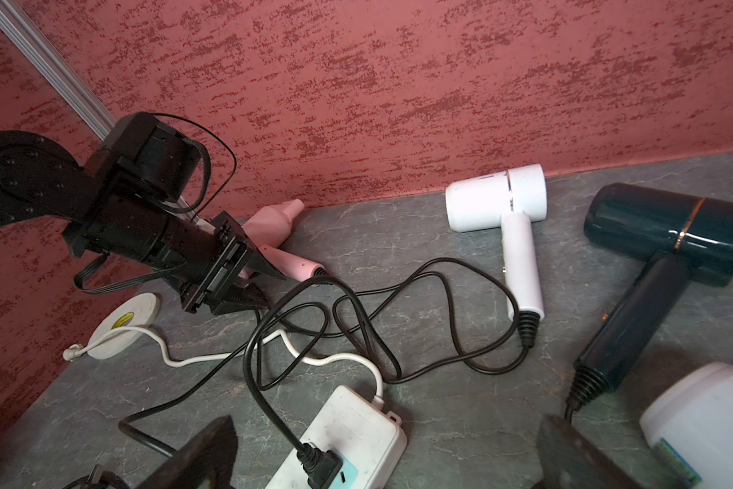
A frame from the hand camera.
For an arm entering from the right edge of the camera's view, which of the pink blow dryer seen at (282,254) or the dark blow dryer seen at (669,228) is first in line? the dark blow dryer
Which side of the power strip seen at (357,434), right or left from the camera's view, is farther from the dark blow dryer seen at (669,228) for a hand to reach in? left
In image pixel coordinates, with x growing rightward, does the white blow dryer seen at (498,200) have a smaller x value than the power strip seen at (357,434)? no
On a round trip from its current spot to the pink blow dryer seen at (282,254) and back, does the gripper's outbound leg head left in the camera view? yes
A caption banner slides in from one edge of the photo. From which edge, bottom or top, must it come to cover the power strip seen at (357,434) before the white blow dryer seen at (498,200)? bottom
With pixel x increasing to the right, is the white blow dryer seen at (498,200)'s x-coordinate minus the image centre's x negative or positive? positive
